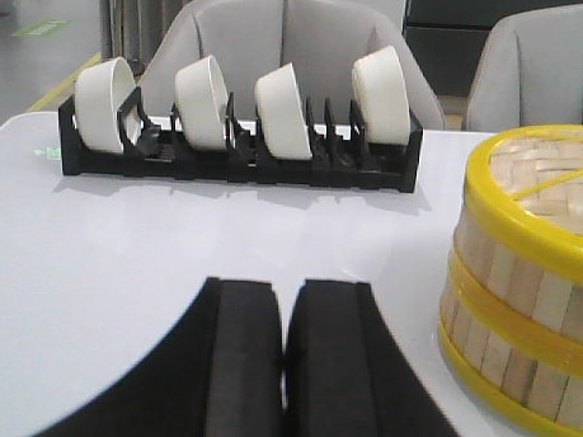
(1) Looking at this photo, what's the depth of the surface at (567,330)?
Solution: Around 36.4 cm
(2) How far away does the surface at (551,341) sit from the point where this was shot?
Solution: Around 37.2 cm
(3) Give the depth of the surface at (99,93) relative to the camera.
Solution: Around 67.0 cm
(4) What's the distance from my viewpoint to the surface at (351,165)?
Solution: Around 72.3 cm
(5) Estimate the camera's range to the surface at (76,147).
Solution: Around 69.2 cm
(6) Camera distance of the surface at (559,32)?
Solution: Around 106.9 cm
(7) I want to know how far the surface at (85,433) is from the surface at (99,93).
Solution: Around 64.6 cm
